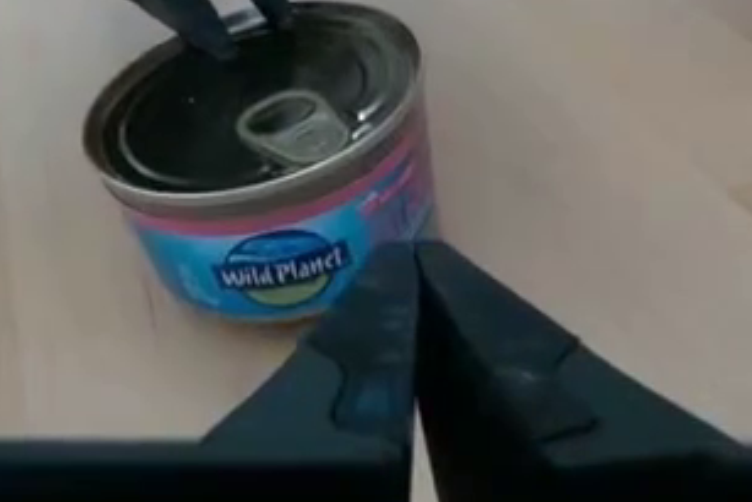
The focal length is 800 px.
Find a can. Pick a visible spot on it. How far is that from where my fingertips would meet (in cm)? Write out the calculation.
Where the fingertips would meet: pixel (408, 286), depth ≈ 10.9 cm
Can: pixel (255, 150), depth ≈ 18.5 cm
Forward = object depth − fingertip depth = 18.5 − 10.9 = 7.6 cm
Right of the fingertips ≈ -2.8 cm
Down from the fingertips ≈ -1.8 cm
Distance = √(forward² + right² + down²) = √(7.6² + (-2.8)² + (-1.8)²) = 8.3 cm
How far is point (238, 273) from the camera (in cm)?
18.8
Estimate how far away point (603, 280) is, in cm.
20.2
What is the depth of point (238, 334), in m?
0.209
